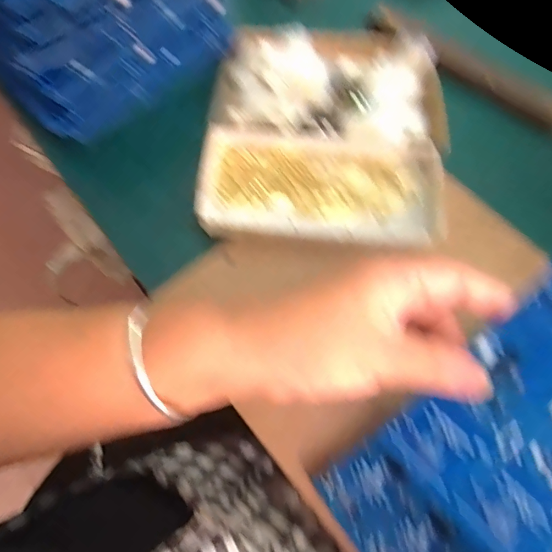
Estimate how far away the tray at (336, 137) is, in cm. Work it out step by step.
Edges: (203, 139), (448, 139)
Real size ≈ 21.0 cm
Size in the image = 448 - 203 = 245 px
Focal length ≈ 430 px
Distance from the camera = focal length · real size / size in the image = 430 · 21.0 / 245 = 36.9 cm
